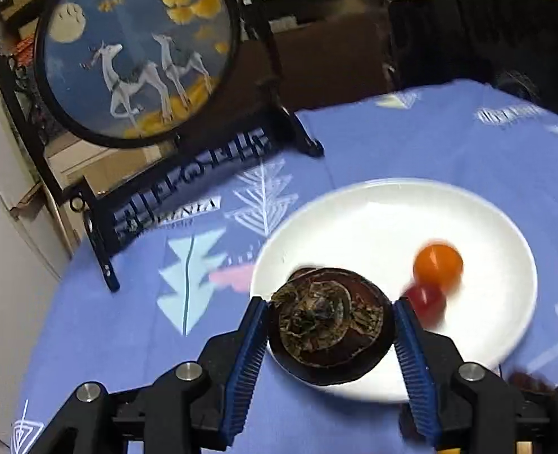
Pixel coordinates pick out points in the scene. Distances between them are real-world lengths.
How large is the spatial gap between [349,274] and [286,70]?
1188mm

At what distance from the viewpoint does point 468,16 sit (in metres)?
0.942

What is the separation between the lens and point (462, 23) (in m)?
0.959

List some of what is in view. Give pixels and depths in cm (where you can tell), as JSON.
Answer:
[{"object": "black stand", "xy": [135, 42], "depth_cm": 39.7}, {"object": "blue tablecloth", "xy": [447, 144], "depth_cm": 47.6}, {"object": "white plate", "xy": [497, 300], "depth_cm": 25.0}, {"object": "dark brown water chestnut", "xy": [330, 332]}]

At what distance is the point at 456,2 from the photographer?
920 millimetres

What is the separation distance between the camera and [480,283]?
0.272 m

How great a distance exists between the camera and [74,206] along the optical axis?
0.440 m

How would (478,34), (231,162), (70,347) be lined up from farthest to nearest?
(478,34) > (231,162) > (70,347)

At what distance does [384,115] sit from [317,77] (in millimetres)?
644

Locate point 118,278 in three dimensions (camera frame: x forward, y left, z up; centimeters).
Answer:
(44.9, 23.0, -7.2)

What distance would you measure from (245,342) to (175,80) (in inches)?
17.81

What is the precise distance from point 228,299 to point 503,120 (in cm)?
51.5

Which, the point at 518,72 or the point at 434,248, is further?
the point at 518,72

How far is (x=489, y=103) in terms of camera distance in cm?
54.3

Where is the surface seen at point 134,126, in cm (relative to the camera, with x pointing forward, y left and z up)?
(44.5, 20.9, 13.8)

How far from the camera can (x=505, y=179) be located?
14.72 inches

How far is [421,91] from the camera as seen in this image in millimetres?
668
